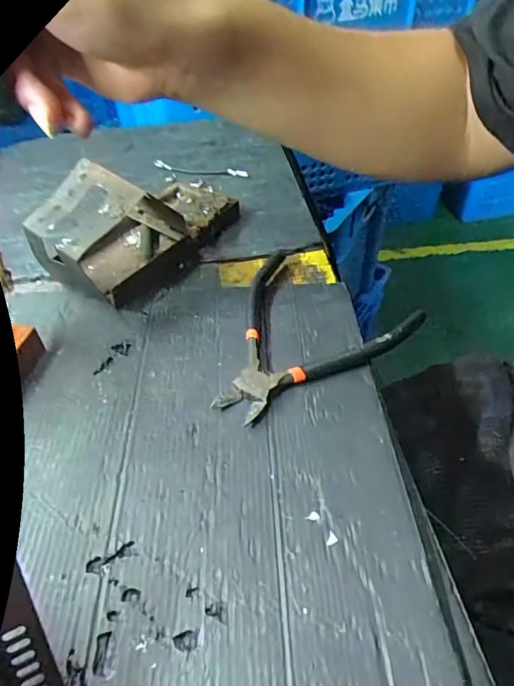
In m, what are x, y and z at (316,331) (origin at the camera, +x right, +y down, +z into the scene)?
(0.042, -0.008, 0.348)

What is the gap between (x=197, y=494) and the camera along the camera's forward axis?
254 mm

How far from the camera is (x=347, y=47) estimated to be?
284mm

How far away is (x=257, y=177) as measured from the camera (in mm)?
510

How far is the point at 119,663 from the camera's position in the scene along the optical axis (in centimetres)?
20.0

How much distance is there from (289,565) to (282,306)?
0.627 ft

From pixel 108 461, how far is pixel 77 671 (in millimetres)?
98

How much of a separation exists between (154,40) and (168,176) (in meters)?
0.30

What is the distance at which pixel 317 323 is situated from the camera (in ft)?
1.16

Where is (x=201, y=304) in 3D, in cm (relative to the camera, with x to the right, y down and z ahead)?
(-4.1, -2.9, 36.7)

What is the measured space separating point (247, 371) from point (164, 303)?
101 mm

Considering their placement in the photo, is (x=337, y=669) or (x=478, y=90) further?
(x=478, y=90)

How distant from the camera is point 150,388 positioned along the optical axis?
1.014 feet

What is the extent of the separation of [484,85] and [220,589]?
0.32m

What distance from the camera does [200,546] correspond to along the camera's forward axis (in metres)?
0.23

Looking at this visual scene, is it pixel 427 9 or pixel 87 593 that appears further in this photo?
pixel 427 9

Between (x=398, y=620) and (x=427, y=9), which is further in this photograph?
(x=427, y=9)

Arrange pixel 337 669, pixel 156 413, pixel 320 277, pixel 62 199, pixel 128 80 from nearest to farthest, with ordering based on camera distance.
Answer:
pixel 337 669 < pixel 128 80 < pixel 156 413 < pixel 62 199 < pixel 320 277

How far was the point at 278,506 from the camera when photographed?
248 millimetres

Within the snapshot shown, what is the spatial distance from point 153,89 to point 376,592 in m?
0.26

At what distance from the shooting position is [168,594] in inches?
8.62

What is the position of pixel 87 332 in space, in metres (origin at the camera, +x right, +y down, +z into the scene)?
(-0.118, -0.007, 0.346)

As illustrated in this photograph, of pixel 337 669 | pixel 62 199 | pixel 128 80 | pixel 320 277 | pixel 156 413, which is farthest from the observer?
pixel 320 277
